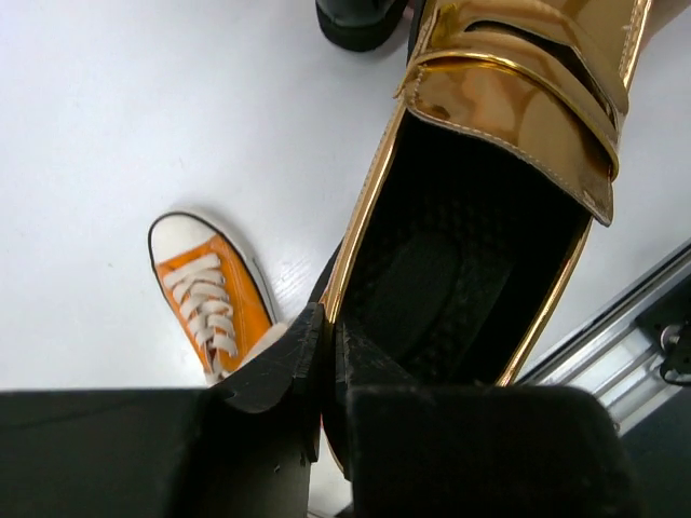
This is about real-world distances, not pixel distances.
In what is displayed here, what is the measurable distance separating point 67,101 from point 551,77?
48.0cm

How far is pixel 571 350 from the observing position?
40.7 centimetres

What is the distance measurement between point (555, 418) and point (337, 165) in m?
0.402

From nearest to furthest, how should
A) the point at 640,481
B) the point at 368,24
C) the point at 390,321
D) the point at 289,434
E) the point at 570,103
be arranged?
the point at 289,434, the point at 570,103, the point at 390,321, the point at 368,24, the point at 640,481

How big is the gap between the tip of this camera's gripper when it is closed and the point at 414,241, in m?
0.051

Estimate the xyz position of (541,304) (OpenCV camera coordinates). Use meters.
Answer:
(0.067, 0.014, 0.145)

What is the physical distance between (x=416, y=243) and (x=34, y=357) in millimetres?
447

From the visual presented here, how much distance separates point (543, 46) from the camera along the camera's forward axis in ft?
0.421

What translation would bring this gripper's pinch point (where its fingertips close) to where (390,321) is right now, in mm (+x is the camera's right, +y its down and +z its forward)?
(23, 7, 25)

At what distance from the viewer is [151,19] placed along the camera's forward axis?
1.404ft

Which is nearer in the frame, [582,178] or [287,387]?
[287,387]

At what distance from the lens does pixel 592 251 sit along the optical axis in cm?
40.7

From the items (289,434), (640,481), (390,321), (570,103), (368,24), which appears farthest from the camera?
(640,481)

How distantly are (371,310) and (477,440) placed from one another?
0.142 meters

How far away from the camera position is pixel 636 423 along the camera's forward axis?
1.320 feet

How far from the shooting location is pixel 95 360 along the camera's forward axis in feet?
1.404

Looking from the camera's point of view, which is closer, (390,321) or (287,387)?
(287,387)

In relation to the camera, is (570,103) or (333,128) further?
(333,128)

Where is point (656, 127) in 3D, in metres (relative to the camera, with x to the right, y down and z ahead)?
(0.298, -0.133, 0.404)

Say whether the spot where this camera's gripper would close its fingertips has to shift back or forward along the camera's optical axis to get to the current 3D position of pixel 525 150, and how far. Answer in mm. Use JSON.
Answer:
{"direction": "back", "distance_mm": 35}

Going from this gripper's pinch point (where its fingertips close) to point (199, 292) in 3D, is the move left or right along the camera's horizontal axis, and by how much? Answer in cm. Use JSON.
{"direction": "left", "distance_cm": 12.5}

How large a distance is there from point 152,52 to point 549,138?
1.445 feet

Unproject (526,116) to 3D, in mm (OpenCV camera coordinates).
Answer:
(50, -42, 117)

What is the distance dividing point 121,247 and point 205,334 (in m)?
0.152

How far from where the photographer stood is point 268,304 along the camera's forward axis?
402 mm

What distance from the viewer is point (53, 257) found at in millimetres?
431

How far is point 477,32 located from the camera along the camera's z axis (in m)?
0.127
